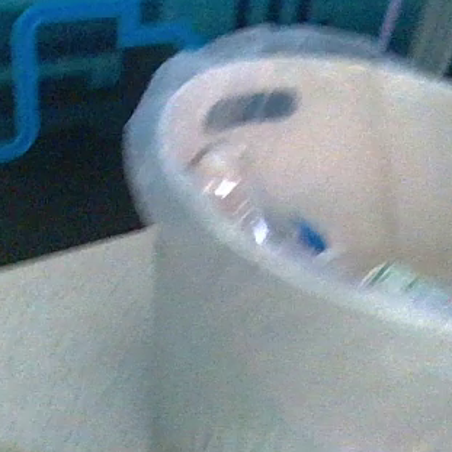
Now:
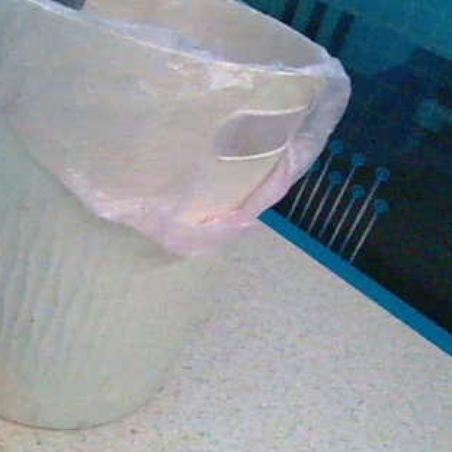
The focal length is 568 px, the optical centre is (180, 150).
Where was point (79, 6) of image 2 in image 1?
[289, 119]
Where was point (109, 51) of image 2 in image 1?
[345, 326]
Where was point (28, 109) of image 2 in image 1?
[251, 354]
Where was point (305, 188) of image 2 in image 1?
out of view
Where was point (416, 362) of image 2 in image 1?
out of view
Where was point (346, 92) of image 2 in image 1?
out of view
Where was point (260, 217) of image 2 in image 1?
out of view
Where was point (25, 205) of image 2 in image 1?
[250, 424]
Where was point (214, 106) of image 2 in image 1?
out of view
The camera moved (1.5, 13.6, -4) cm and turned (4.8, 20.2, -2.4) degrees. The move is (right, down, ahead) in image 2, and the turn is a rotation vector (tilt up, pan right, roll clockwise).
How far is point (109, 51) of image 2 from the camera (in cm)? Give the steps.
Match in image 1: (345, 326)
Lens distortion: small
Corrected for the turn = (345, 326) rotated by (-4.8, -20.2, 2.4) degrees = (134, 375)
Parallax in y = 375 - 51 = 324 px
Pixels from centre = 375 - 150 = 225 px
Depth = (focal length * move down - pixels from centre * move ahead) / parallax = (568 * 13.6 - 225 * (-4)) / 324 = (7724.8 - (-900)) / 324 = 8624.8 / 324 = 26.6 cm
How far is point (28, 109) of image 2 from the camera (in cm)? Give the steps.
Match in image 1: (251, 354)
Lens distortion: small
Corrected for the turn = (251, 354) rotated by (-4.8, -20.2, 2.4) degrees = (37, 414)
Parallax in y = 414 - 109 = 305 px
Pixels from centre = 414 - 150 = 264 px
Depth = (focal length * move down - pixels from centre * move ahead) / parallax = (568 * 13.6 - 264 * (-4)) / 305 = (7724.8 - (-1056)) / 305 = 8780.8 / 305 = 28.8 cm
